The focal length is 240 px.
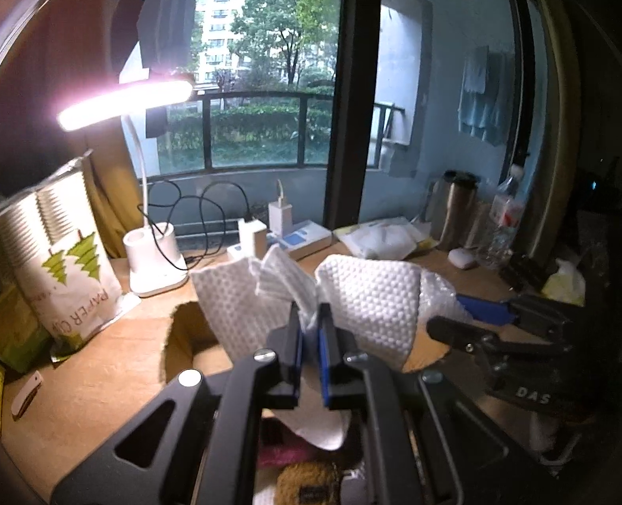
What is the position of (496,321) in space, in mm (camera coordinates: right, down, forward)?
(149, 56, 146)

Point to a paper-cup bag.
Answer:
(62, 263)

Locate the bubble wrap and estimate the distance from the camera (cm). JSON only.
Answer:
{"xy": [437, 295], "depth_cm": 16.8}

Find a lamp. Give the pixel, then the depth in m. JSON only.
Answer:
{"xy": [152, 256], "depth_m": 0.319}

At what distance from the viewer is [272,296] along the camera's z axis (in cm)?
11.0

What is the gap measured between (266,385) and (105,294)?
0.308m

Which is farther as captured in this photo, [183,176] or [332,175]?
[332,175]

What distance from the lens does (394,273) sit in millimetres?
136

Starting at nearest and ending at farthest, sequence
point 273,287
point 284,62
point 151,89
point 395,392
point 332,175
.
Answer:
1. point 395,392
2. point 273,287
3. point 151,89
4. point 284,62
5. point 332,175

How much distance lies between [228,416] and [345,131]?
1.713 ft

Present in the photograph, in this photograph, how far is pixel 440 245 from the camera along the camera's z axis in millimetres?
472

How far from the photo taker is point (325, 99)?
469mm

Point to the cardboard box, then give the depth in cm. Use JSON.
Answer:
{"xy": [184, 342], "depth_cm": 22.0}

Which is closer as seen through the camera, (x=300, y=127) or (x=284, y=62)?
(x=284, y=62)

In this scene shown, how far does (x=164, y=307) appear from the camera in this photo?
29.5 cm

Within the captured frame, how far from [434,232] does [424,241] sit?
0.061m

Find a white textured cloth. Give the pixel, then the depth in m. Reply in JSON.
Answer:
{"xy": [366, 299], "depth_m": 0.133}

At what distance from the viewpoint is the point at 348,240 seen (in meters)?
0.456

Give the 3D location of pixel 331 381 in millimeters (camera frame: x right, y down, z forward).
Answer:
(7, 42, 71)

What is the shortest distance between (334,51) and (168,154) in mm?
430

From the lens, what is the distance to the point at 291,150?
0.517 meters

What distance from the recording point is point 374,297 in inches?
5.22
